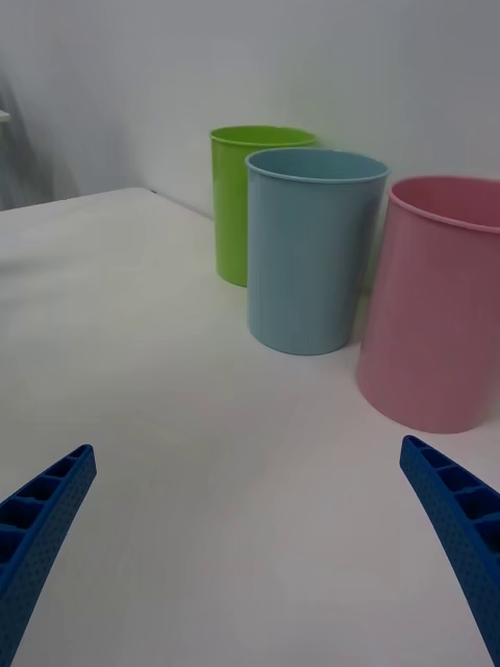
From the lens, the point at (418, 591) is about 30 centimetres away.
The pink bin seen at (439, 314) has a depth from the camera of 36 centimetres.
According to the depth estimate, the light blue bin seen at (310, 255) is 46 centimetres from the camera.
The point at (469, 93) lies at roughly 46 centimetres from the camera.
